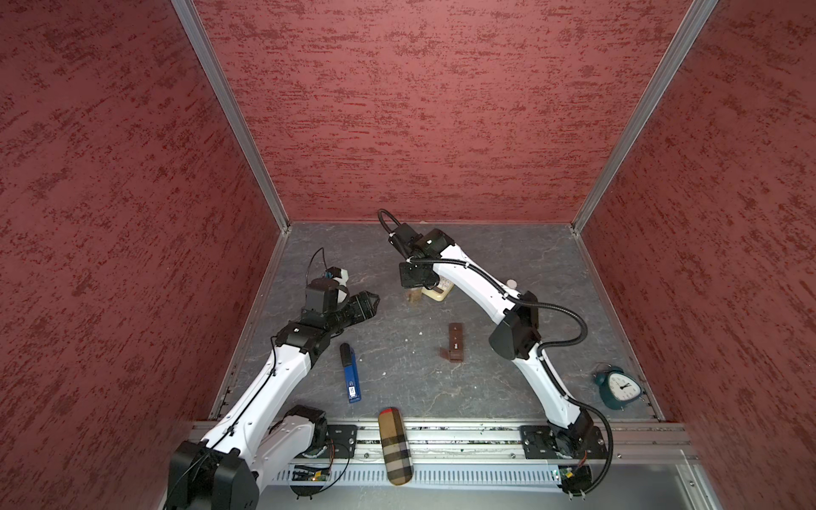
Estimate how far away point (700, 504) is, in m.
0.695
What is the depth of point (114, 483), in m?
0.583
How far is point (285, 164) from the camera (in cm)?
106.5
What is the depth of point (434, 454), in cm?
74.9
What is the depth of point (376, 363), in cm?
89.2
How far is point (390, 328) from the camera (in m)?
0.956
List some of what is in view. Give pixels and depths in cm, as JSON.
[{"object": "brown weekly pill organizer", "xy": [454, 352], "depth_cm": 89.2}, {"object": "plaid glasses case", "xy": [395, 444], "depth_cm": 72.5}]
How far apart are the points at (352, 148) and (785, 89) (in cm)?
99.4
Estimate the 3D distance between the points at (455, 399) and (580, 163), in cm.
86.5
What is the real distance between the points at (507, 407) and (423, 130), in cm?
83.0
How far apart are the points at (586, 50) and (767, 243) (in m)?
0.587
